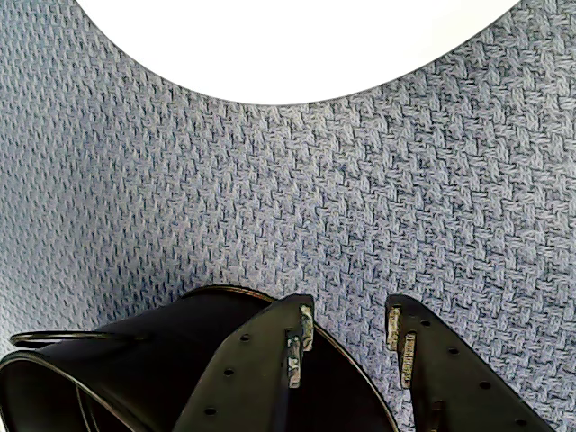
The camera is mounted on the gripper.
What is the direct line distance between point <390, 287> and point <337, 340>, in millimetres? 35 mm
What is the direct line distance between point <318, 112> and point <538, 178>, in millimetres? 82 mm
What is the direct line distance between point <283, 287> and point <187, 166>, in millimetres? 66 mm
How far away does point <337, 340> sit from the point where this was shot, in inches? 7.9 in
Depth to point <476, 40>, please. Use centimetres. 14.4 cm
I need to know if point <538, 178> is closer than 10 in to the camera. Yes
